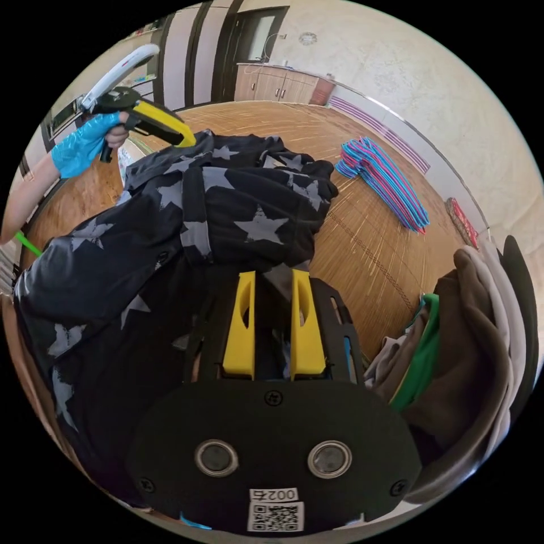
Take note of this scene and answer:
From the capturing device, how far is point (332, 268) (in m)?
0.270

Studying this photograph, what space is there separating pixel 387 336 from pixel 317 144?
66.3cm

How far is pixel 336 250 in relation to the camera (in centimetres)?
28.8

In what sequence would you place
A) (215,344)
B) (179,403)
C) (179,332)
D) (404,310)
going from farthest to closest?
(404,310), (179,332), (215,344), (179,403)

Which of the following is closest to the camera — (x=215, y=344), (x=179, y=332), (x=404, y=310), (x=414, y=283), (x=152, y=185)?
(x=215, y=344)

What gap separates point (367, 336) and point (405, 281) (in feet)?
0.686

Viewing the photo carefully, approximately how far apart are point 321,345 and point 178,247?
0.721ft

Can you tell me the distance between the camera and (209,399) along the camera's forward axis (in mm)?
42

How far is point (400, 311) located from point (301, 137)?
665 mm

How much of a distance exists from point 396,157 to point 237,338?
1.780 metres

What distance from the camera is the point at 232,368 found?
0.058 meters

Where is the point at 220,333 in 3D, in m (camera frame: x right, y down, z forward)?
(-0.026, 0.028, 0.071)

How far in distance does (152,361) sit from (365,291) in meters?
0.358

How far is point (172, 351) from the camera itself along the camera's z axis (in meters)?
0.155

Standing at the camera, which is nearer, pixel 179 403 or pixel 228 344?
pixel 179 403

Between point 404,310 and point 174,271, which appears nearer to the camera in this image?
point 174,271

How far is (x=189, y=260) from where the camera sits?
199mm

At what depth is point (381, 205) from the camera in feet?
1.368

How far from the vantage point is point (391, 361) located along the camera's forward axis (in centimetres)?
19.2

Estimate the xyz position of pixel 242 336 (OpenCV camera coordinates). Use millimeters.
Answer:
(-15, 28, 71)

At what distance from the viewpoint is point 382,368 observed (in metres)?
0.210

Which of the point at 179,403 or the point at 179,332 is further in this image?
the point at 179,332

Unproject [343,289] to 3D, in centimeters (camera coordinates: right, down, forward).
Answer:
(12.1, 2.3, 26.2)
